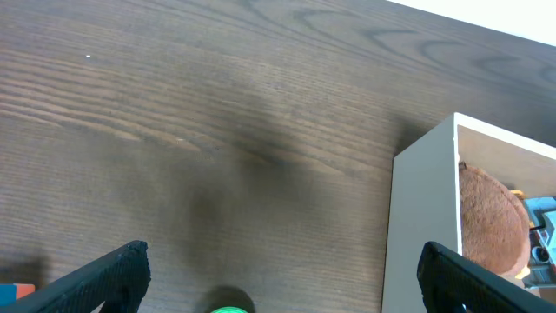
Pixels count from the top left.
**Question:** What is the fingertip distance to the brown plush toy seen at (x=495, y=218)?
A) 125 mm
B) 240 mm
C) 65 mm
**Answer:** B) 240 mm

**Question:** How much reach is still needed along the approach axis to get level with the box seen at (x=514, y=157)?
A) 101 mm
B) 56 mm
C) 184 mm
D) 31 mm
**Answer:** C) 184 mm

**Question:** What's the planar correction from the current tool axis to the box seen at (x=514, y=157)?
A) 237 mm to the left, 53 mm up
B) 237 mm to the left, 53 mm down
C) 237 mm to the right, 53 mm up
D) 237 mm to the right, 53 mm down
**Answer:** D) 237 mm to the right, 53 mm down

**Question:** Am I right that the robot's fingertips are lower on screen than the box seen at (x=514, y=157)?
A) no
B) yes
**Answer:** B) yes

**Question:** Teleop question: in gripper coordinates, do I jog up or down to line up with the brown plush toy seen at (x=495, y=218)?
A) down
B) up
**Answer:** A) down

